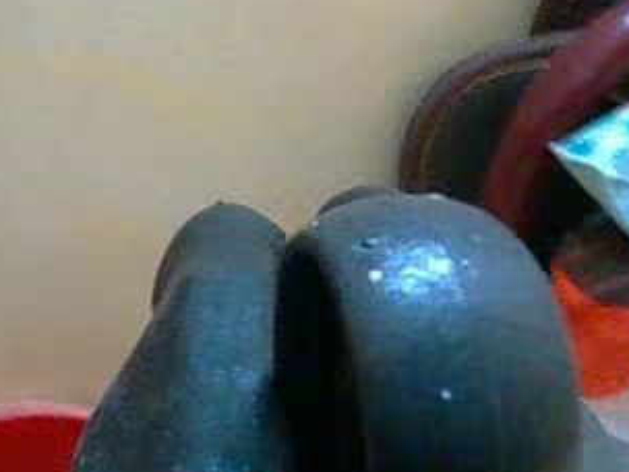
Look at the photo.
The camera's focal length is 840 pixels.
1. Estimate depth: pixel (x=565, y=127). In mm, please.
Around 593 mm.
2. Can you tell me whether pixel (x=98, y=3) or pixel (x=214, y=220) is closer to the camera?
Pixel (x=214, y=220).
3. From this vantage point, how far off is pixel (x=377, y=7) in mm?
Around 630 mm.
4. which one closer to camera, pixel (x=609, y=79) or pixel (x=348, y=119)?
Pixel (x=609, y=79).
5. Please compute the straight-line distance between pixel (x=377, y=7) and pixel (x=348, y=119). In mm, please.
Around 94 mm.
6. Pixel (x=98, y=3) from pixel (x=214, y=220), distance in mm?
Around 515 mm.
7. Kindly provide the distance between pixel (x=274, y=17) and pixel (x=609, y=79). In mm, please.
Around 240 mm.
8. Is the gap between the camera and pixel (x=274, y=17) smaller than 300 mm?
No.
